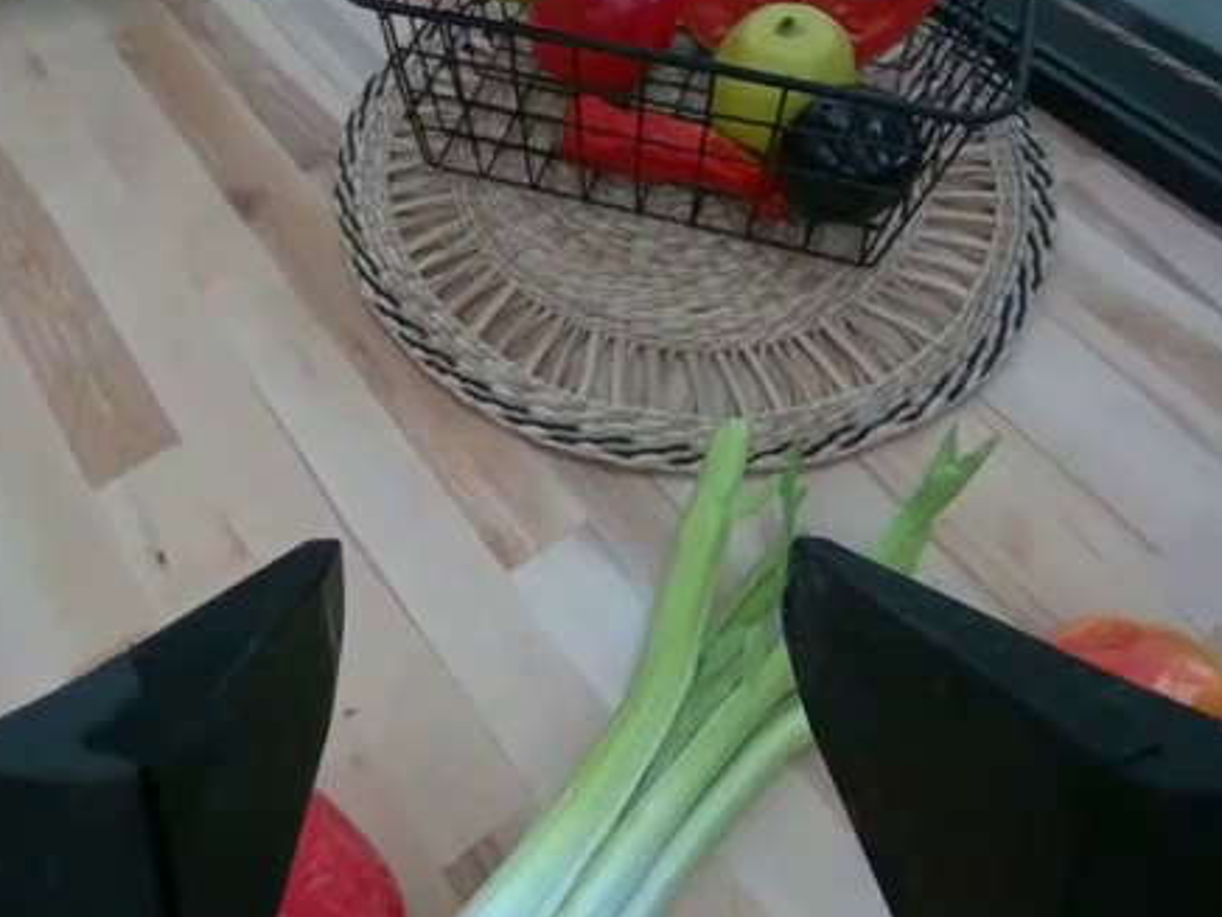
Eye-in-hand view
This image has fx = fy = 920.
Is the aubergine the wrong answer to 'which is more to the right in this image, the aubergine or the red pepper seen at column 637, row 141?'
no
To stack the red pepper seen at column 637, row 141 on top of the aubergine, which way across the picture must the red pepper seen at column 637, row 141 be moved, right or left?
right
